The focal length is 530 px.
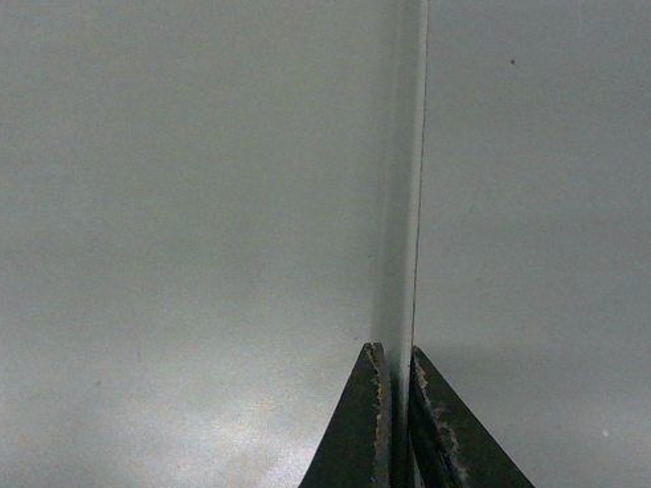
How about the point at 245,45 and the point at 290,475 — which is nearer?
the point at 290,475

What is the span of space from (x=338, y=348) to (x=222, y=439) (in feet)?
0.10

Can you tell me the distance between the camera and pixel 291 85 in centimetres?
14.6

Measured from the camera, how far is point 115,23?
17.3 centimetres

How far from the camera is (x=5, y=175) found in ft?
0.50

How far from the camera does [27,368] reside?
122 millimetres

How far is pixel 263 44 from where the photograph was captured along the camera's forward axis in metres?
0.16

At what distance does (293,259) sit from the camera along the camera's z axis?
4.79 inches

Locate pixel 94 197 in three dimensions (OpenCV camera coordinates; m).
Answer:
(-0.061, -0.012, 0.141)

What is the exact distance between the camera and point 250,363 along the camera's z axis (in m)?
0.11

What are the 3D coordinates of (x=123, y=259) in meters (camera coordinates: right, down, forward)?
(-0.050, 0.004, 0.131)

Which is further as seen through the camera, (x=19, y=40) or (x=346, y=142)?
(x=19, y=40)

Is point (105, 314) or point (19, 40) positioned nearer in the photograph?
point (105, 314)

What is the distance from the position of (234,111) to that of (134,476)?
0.307ft

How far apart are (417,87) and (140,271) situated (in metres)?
0.08

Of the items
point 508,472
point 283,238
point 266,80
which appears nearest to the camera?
point 508,472

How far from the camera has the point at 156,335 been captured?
11.9 centimetres

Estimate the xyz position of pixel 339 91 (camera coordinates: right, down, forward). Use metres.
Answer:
(0.004, -0.041, 0.141)

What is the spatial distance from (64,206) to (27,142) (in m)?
0.03

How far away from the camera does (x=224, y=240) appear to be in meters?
0.13

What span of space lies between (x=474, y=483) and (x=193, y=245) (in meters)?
0.09

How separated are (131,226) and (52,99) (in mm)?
60

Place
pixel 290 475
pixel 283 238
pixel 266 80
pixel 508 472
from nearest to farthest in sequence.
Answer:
pixel 508 472 < pixel 290 475 < pixel 283 238 < pixel 266 80
